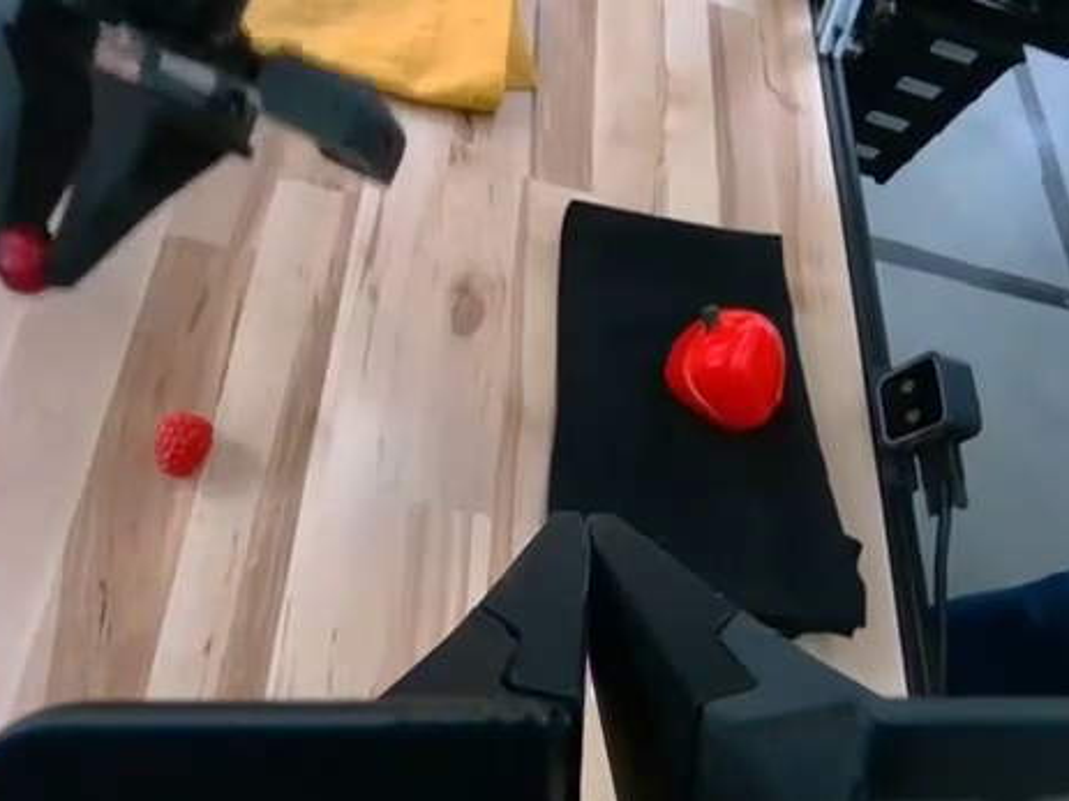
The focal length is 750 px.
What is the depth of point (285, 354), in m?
0.359
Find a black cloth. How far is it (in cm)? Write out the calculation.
Location: (721, 495)
Edges: (558, 411), (814, 424)
Size in pixels = sqrt((814 - 558)^2 + (424 - 411)^2) = 256 px
Actual size ≈ 14.1 cm
Depth = focal length * actual size / size in pixels = 750 * 14.1 / 256 = 41.3 cm
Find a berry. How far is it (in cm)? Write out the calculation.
Location: (183, 448)
Edges: (176, 473), (191, 413)
Size in pixels = sqrt((191 - 176)^2 + (473 - 413)^2) = 62 px
Actual size ≈ 2.6 cm
Depth = focal length * actual size / size in pixels = 750 * 2.6 / 62 = 31.5 cm
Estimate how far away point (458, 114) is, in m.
0.451
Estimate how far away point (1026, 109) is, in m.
2.357
